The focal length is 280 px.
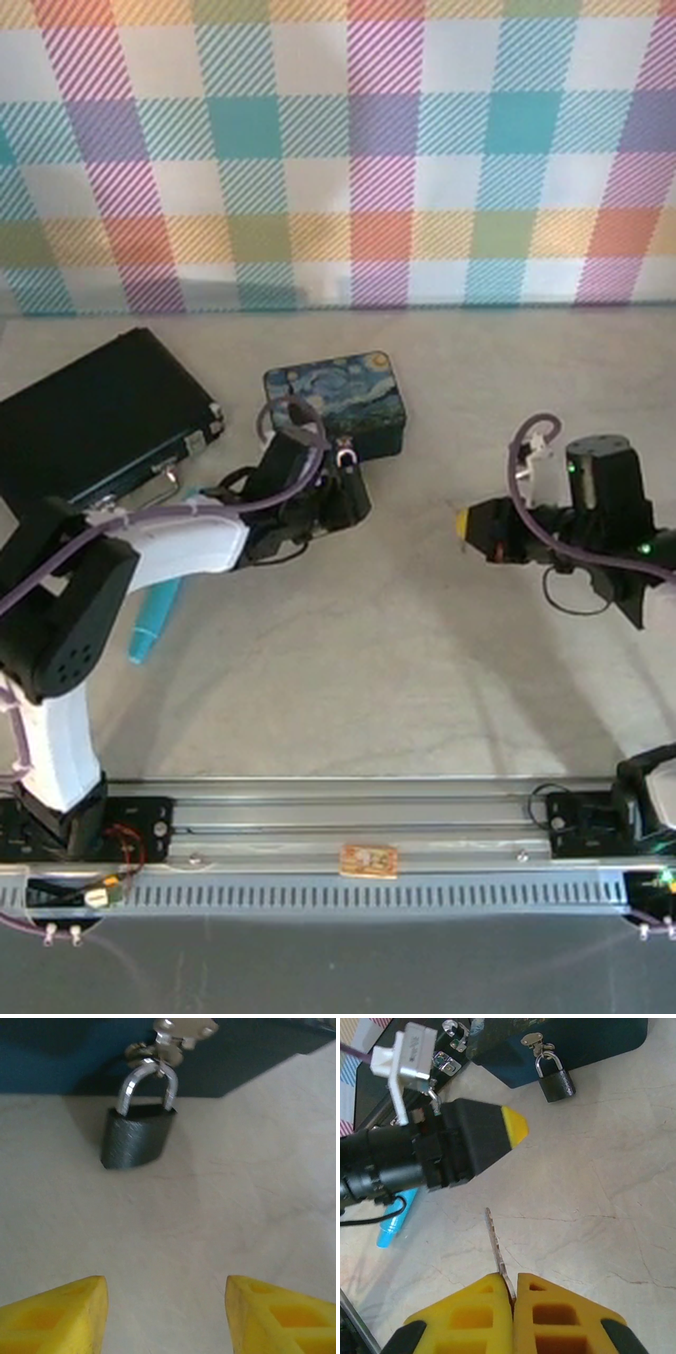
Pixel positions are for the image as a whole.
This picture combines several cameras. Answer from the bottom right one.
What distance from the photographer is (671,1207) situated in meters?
0.21

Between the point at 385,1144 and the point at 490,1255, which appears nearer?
the point at 385,1144

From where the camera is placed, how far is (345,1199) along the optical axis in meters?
0.20

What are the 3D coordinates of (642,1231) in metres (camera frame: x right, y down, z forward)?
(0.106, 0.036, 0.216)

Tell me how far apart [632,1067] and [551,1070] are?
0.08 meters

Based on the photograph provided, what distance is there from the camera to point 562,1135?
0.29 m

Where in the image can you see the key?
[495,1245]

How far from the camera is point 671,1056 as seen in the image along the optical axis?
23.4 cm

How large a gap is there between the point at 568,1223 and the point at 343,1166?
19.4 centimetres

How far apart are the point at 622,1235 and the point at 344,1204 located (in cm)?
22.2

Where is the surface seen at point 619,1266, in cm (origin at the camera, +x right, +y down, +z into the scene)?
(9.0, 6.5, 22.1)

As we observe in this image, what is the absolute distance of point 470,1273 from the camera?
32.6 cm

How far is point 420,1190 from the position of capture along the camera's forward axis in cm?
44.0

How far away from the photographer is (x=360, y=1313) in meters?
0.47

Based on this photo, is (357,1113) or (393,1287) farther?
(357,1113)

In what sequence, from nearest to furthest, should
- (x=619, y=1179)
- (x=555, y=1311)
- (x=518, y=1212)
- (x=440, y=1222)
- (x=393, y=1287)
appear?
(x=555, y=1311) → (x=619, y=1179) → (x=518, y=1212) → (x=440, y=1222) → (x=393, y=1287)

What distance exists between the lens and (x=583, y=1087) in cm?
28.6

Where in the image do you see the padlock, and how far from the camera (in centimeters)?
(556,1084), 28.2 centimeters

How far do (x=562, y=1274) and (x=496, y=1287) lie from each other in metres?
0.19
